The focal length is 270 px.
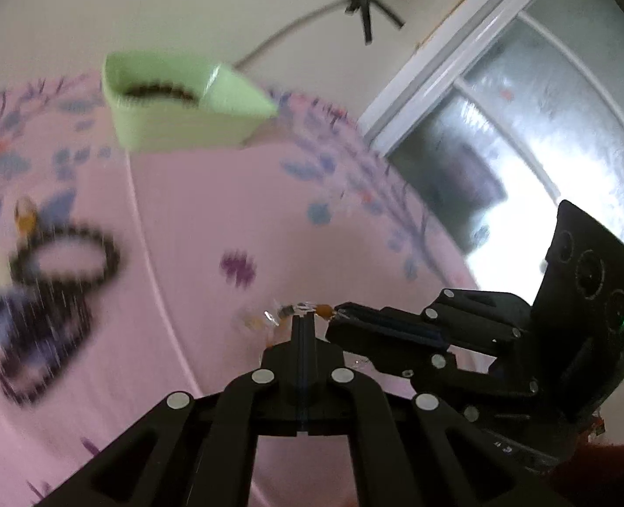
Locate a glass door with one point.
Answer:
[541, 142]

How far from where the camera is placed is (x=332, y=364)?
8.6cm

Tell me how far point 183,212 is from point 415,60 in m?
0.615

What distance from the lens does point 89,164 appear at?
0.149m

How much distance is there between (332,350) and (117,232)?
0.482ft

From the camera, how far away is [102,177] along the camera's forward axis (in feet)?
0.495

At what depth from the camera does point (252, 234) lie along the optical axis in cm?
20.3

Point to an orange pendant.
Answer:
(25, 217)

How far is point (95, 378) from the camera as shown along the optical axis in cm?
8.8

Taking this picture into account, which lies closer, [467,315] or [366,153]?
[467,315]

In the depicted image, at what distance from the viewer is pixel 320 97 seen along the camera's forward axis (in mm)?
480

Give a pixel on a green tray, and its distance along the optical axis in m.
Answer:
(178, 120), 0.177 m

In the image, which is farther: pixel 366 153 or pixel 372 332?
pixel 366 153

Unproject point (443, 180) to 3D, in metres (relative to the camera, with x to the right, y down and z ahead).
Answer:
(0.305, -0.169, 0.556)

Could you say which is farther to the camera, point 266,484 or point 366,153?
point 366,153

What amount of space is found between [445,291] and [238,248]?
5.52 inches

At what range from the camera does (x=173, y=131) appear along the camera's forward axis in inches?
7.31

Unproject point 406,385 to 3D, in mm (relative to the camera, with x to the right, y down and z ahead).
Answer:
(81, 113, 201)

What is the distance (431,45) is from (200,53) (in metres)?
0.504

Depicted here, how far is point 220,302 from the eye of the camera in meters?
0.156
